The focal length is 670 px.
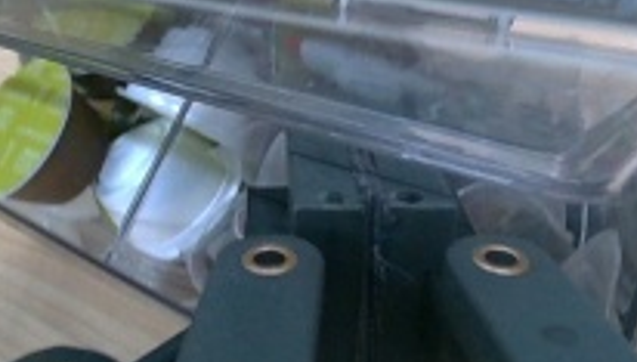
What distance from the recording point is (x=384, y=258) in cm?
8.3

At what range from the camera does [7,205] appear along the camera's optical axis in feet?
0.702

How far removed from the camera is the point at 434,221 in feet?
0.270

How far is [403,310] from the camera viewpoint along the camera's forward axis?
84 millimetres

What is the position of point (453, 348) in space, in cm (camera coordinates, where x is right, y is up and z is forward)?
(1.4, -1.8, 7.5)

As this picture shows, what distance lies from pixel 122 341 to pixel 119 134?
86 millimetres

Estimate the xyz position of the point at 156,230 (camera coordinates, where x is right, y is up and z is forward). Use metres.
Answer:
(-0.051, -0.015, 0.210)

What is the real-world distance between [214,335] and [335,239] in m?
0.025

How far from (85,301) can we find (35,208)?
8.0cm

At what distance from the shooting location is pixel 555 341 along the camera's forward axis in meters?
0.061

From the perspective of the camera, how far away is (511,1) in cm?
14.1

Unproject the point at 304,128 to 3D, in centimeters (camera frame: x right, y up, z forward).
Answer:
(-0.2, 0.9, 10.7)

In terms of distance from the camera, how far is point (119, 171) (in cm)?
22.3

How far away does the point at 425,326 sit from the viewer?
8.4 centimetres

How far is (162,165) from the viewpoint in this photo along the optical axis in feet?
0.705

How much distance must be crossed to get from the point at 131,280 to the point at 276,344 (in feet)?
0.422
